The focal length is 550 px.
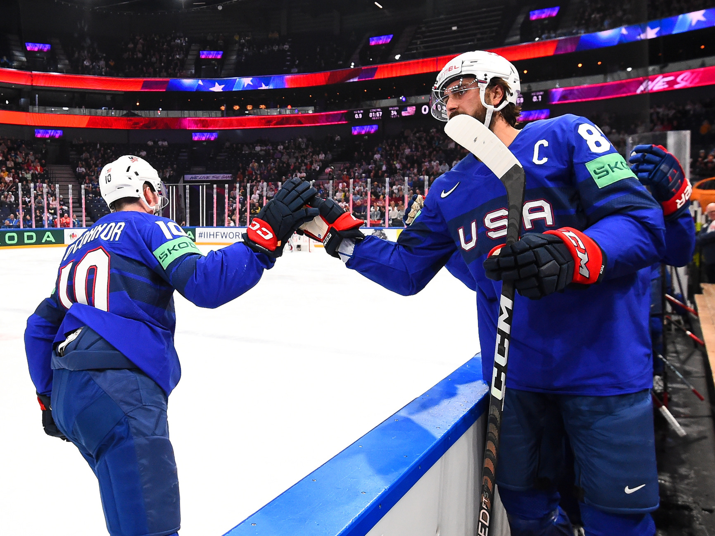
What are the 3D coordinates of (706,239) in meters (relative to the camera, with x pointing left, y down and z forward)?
(-4.44, -0.37, 7.07)

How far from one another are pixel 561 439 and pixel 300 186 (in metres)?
1.05

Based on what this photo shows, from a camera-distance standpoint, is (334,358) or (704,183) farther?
(704,183)

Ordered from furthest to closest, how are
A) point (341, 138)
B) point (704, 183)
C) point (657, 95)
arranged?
point (341, 138) → point (657, 95) → point (704, 183)

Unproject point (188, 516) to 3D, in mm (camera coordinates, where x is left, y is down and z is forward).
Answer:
(571, 842, 1831)

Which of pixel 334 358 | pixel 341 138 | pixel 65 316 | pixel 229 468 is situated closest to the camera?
pixel 65 316

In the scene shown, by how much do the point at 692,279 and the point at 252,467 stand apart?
7.48m

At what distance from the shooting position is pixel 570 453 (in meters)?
1.50

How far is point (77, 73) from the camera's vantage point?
27698mm

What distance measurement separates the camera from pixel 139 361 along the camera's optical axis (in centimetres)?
135

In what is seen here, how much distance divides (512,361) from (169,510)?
36.3 inches

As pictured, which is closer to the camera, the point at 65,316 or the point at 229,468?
the point at 65,316

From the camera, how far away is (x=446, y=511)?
1.43 metres

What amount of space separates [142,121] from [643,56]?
890 inches

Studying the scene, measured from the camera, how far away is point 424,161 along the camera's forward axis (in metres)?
24.3

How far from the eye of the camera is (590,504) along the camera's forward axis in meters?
1.32

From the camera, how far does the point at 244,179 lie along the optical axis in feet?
87.8

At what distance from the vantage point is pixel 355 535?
94cm

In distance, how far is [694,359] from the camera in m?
4.74

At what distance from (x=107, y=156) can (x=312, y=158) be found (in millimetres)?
10318

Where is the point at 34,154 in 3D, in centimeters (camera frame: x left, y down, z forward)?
(1532, -540, 2550)

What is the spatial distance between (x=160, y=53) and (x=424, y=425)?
33.2 meters

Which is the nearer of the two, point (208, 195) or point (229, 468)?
point (229, 468)
